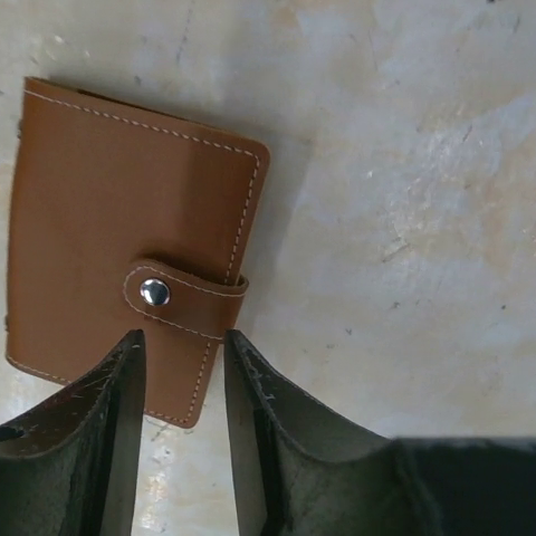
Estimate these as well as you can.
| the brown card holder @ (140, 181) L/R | Left |
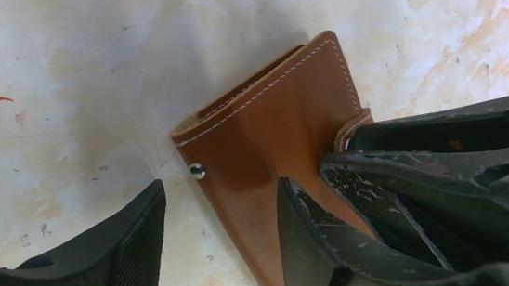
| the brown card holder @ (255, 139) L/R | Right |
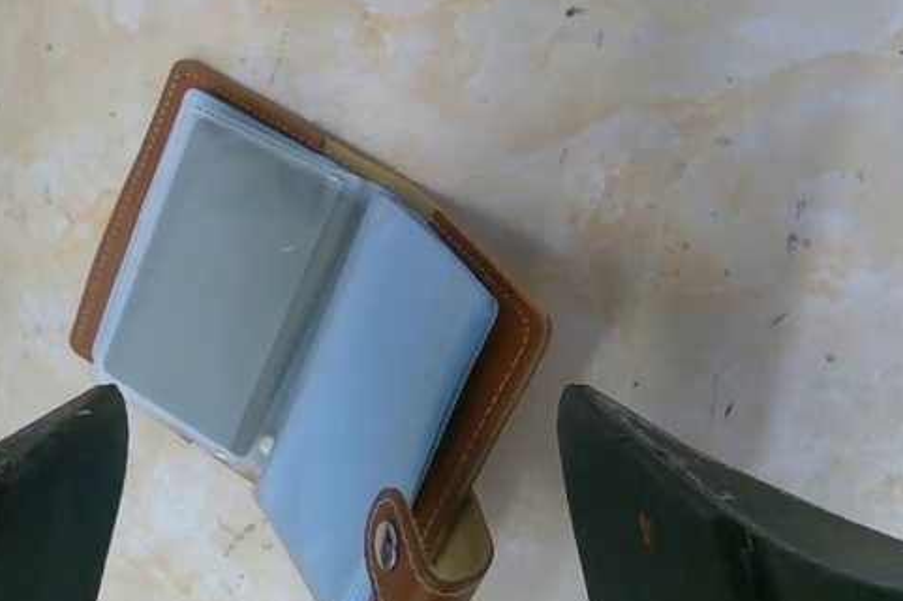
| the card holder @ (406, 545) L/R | Right |
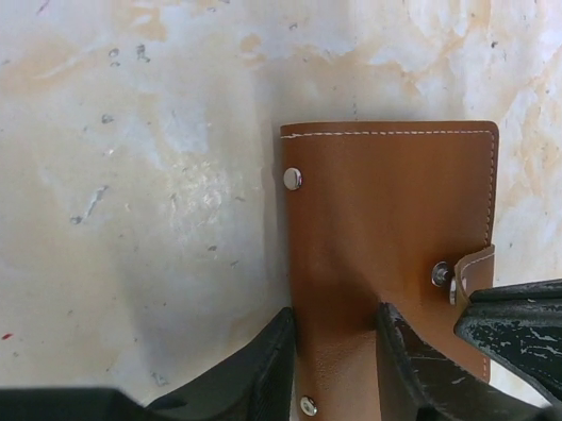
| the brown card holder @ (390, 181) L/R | Right |
